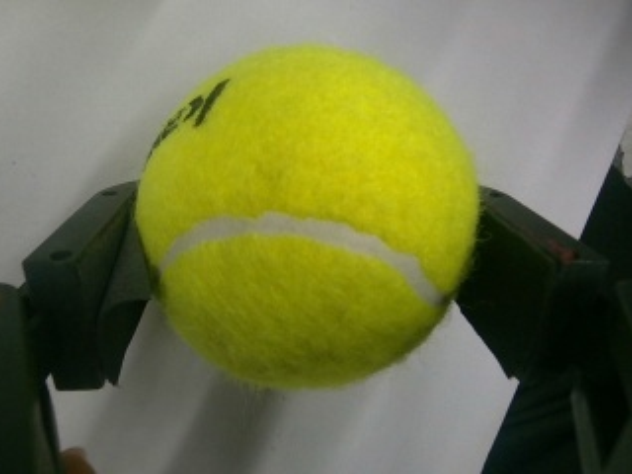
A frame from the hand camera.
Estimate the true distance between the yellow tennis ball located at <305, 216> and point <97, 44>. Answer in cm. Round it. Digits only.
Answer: 9
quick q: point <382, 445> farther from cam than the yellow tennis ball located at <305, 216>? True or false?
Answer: true
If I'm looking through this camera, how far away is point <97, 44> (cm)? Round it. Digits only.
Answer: 11
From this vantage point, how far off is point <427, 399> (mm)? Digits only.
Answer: 141
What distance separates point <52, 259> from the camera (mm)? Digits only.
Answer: 63
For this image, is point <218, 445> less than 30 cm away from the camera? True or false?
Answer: true
